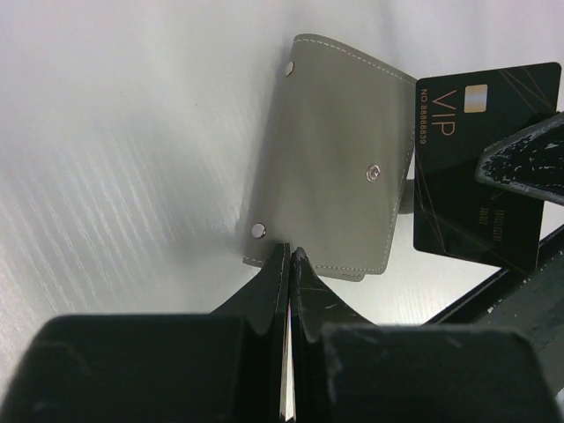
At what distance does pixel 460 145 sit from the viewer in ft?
0.496

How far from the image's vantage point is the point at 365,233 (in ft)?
0.553

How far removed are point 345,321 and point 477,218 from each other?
0.108 meters

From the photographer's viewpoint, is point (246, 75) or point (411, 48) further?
point (411, 48)

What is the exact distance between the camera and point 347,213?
0.161m

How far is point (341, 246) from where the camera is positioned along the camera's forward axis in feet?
0.539

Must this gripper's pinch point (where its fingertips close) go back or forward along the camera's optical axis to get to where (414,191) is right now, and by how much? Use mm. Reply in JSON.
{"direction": "forward", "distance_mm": 22}

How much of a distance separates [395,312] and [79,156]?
18.3 cm

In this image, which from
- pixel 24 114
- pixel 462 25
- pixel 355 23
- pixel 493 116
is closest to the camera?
pixel 24 114

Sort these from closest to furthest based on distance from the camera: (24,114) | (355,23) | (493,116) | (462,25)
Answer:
(24,114)
(493,116)
(355,23)
(462,25)

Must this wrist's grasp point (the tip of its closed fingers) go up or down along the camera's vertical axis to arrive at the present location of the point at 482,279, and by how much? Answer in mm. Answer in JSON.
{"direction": "down", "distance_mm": 30}

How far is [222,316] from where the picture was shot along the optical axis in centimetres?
3.4

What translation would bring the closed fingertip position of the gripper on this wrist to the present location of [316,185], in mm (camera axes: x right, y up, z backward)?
(12, 31, -2)

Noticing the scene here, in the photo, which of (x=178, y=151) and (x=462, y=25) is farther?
(x=462, y=25)

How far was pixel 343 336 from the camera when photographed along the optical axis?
0.032 meters

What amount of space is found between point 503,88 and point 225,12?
0.392 ft

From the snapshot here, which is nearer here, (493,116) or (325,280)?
(493,116)

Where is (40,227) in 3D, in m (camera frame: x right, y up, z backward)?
(-0.088, -0.006, -0.122)

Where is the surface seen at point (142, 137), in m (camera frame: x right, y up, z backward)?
(-0.057, 0.030, -0.135)

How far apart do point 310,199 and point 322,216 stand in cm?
1.0

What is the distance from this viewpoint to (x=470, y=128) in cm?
14.7

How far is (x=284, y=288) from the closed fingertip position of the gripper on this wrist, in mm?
52

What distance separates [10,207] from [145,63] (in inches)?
2.81

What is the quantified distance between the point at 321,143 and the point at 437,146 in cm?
5.5

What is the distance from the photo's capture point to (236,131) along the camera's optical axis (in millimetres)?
153

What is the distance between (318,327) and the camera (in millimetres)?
69

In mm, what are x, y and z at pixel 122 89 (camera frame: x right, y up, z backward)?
(-63, 47, -131)
